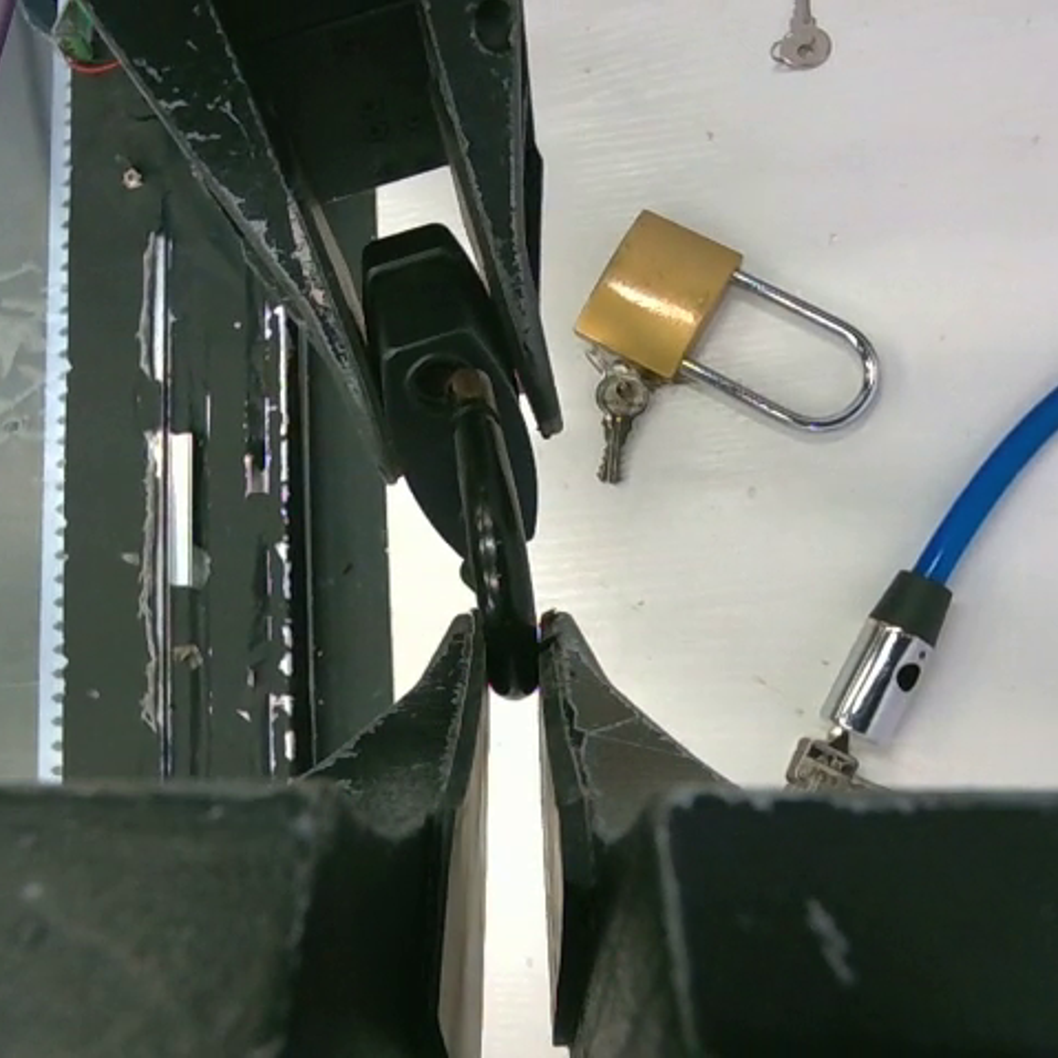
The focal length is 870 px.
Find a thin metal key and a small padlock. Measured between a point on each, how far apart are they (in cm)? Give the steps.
Thin metal key: at (805, 47), depth ~ 34.9 cm
Small padlock: at (657, 294), depth ~ 33.5 cm
Offset across the image ~ 12.3 cm
Depth offset = 34.9 - 33.5 = 1.4 cm
Straight-line distance = sqrt(offset across the image**2 + depth offset**2) = sqrt(12.3**2 + 1.4**2) = 12.4 cm
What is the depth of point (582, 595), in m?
0.345
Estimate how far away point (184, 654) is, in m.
0.378
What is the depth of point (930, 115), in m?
0.335
